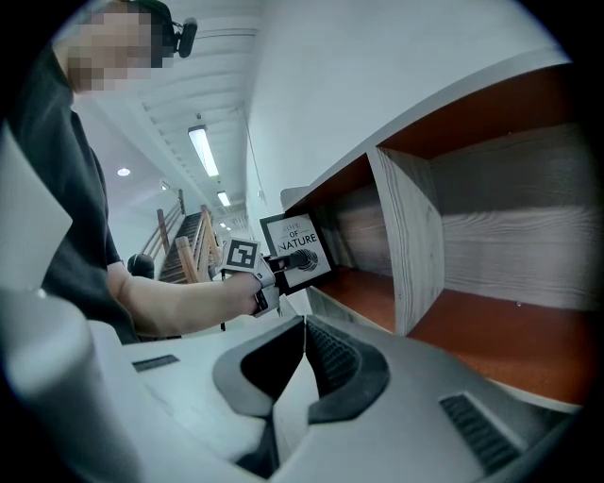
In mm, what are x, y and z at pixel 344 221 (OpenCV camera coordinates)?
(112, -63, 375)

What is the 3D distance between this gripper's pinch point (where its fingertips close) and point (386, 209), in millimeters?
117

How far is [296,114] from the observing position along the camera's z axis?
423 mm

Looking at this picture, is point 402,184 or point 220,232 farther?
point 220,232

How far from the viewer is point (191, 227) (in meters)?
2.82

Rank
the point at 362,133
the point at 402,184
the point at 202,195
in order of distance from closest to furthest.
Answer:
the point at 402,184
the point at 362,133
the point at 202,195

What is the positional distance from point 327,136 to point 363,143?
303mm

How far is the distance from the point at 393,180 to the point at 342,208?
0.862 ft

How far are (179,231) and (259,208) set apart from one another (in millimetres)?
2575

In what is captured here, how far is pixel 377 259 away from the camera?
0.31 metres

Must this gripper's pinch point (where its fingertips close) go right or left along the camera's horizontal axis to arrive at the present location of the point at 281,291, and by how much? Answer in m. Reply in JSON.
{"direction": "left", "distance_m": 0.045}

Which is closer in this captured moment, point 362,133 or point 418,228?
point 418,228

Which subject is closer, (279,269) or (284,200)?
(279,269)

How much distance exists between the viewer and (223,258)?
0.24m

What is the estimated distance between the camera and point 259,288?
0.26m

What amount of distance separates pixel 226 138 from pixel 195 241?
186.5 centimetres

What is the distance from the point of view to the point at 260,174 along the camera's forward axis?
1.23m

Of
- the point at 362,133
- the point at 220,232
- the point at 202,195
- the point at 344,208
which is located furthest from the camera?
the point at 220,232

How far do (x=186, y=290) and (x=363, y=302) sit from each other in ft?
1.01

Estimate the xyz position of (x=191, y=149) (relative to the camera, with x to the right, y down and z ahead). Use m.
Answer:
(-1.755, -1.478, 1.619)

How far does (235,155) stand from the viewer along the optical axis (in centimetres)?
217.5

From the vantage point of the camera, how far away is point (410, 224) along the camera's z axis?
120mm

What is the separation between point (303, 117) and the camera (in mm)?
397

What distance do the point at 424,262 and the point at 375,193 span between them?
178mm

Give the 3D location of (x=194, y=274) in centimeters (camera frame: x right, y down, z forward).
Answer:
(-166.0, 45.2, 183.3)

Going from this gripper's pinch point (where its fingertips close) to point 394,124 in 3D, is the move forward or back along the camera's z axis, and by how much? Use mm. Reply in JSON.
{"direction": "back", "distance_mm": 27}

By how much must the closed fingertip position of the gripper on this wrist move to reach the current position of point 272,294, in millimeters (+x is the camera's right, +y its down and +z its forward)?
(-58, 50, 172)
